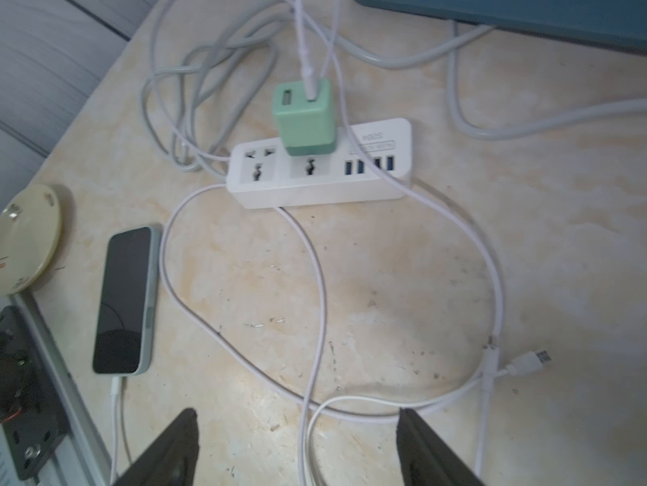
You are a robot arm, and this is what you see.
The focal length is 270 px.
- What depth would a depth sensor at the camera report for the surface at column 528, row 468 (cm)? Answer in a sentence.
- It's 16.8 centimeters away.
- The surface at column 528, row 468 and the white power strip @ column 319, row 182: distance (cm)? Answer in a sentence.
- I'd say 21.7 centimeters.
- Now find how far the surface at column 238, row 303 is from the surface at column 276, row 56. Give it in cm. Answer in a sentence.
- I get 25.8 centimeters.
- What's the depth to the white power strip @ column 319, row 182 (cm)? Tell me briefly.
- 22.1 centimeters or so.
- What depth does the camera see the surface at column 276, row 56 at (cm)? Tell me briefly.
- Roughly 31.0 centimeters.
- Give the 3D distance separating the surface at column 259, row 336 and the surface at column 603, row 284. Give it in cm. Tell me briefly.
- Approximately 24.0 centimeters.
- I'd like the distance from the camera to the surface at column 103, row 164. Give it in cm. Answer in a sentence.
- That's 35.5 centimeters.
